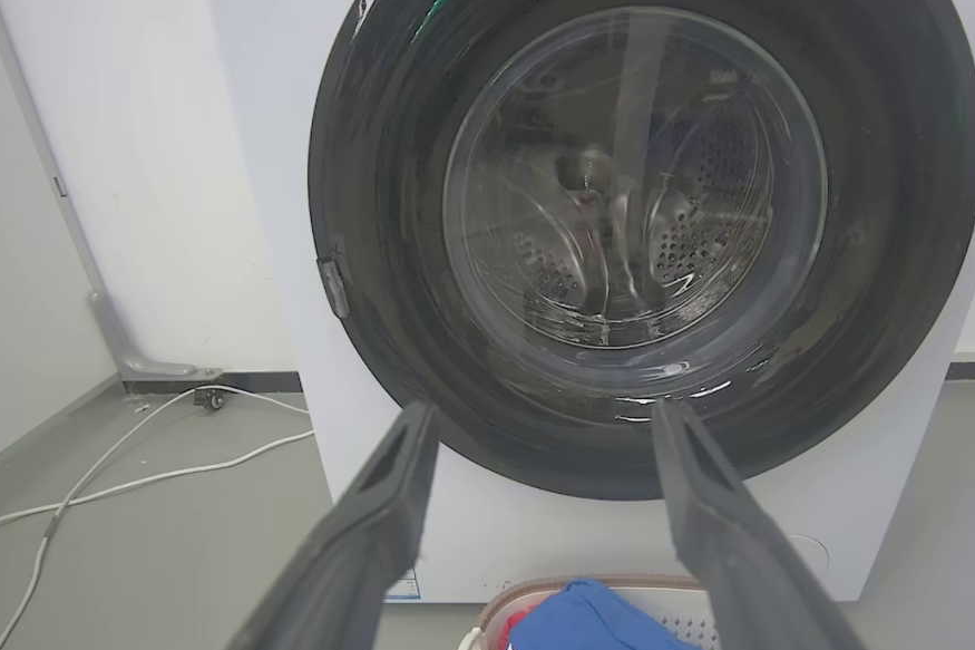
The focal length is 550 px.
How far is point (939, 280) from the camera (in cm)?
40.8
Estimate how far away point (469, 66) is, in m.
0.388
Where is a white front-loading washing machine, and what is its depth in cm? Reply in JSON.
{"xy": [625, 202], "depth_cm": 47.5}
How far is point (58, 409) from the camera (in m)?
1.017
